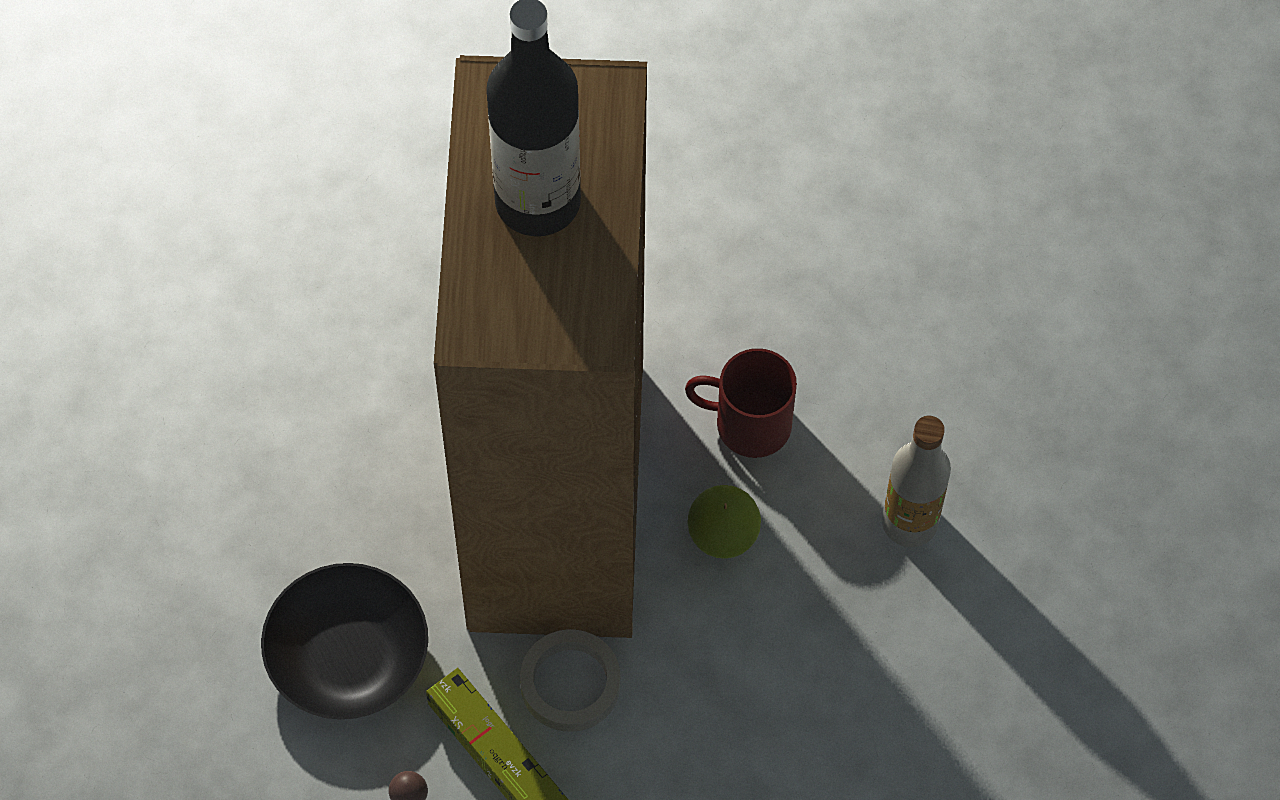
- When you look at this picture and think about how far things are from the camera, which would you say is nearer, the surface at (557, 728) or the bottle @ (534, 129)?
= bottle @ (534, 129)
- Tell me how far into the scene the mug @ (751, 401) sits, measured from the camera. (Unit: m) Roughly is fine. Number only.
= 3.4
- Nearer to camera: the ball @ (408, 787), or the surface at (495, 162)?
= surface at (495, 162)
